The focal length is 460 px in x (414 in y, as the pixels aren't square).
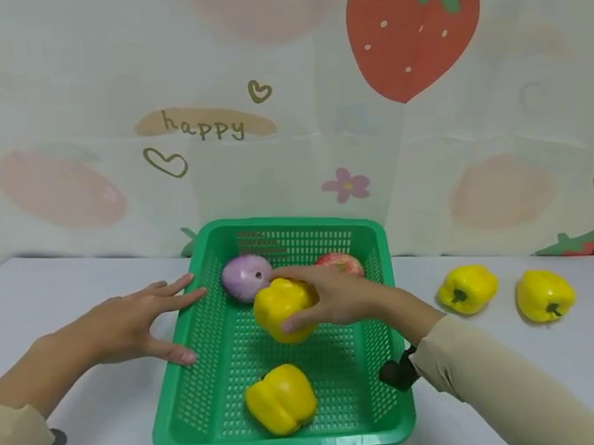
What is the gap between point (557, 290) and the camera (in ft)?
2.061

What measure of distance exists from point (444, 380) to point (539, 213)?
41.0cm

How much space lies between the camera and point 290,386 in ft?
1.785

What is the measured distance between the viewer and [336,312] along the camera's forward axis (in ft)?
1.548

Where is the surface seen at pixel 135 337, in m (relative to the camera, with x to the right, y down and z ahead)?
(-0.161, 0.130, 0.498)

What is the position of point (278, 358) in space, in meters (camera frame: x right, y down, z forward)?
(-0.026, 0.216, 0.665)

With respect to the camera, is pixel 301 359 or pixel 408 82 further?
pixel 301 359

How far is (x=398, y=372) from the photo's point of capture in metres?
0.450

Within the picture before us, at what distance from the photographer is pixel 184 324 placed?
1.888 ft

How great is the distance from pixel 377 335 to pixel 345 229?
18.1cm

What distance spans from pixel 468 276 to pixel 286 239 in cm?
28.5

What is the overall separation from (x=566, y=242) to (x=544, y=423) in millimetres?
512

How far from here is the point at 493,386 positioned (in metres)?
0.338

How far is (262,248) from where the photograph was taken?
71.9 centimetres

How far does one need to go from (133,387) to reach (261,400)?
178mm

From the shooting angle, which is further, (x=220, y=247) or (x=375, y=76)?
(x=220, y=247)

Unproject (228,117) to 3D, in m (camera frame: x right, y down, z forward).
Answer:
(-0.077, -0.135, 0.551)

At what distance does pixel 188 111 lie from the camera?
54.7 centimetres

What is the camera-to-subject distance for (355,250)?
0.708 meters

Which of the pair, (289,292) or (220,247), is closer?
(289,292)

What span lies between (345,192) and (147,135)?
269 mm
